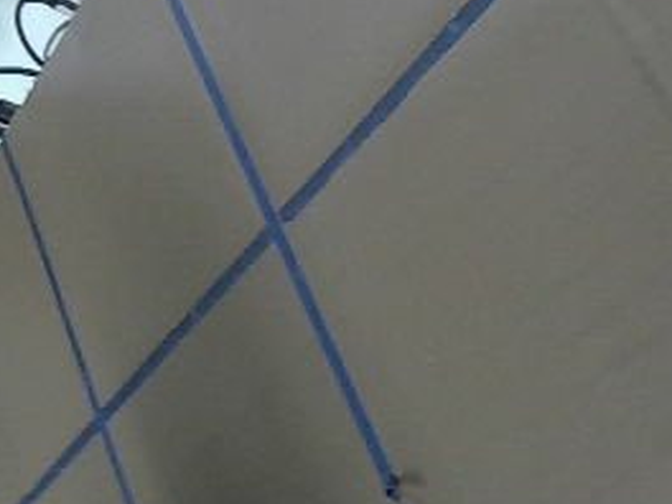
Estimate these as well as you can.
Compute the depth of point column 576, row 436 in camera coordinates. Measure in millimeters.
509 mm
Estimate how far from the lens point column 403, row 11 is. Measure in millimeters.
569 mm
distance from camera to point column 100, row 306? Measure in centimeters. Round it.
80 cm
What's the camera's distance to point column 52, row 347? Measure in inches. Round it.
34 in
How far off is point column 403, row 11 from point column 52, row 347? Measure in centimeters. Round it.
42 cm
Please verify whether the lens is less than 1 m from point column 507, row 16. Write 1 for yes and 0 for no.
1
